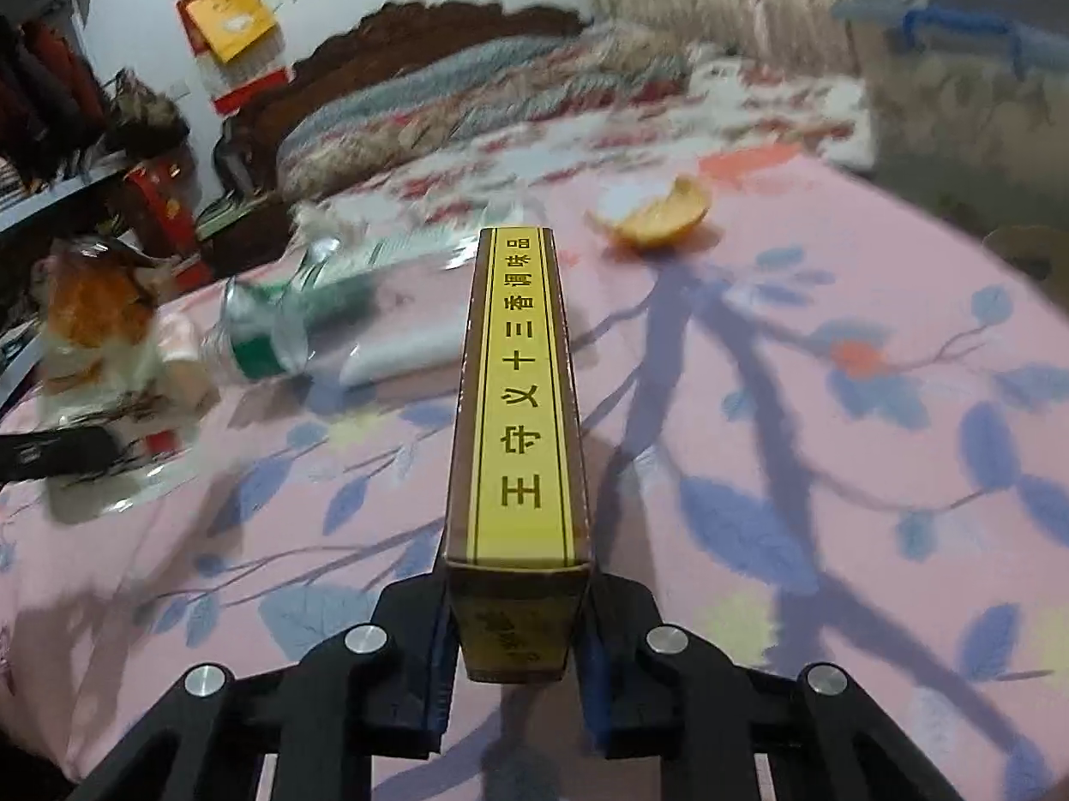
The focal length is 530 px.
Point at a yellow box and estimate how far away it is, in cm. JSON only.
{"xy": [516, 548], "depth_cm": 7.9}
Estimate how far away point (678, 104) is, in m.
1.174
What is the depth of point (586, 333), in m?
0.255
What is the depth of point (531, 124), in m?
1.345
